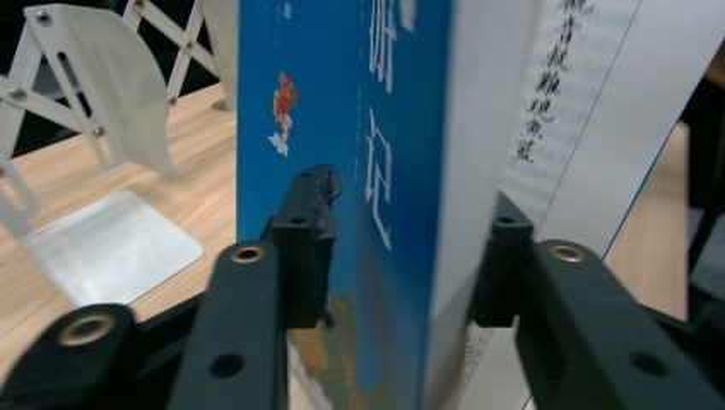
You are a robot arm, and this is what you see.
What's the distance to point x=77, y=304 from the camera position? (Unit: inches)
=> about 9.5 inches
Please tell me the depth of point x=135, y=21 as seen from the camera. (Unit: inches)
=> about 12.9 inches
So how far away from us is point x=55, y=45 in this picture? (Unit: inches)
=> about 10.8 inches
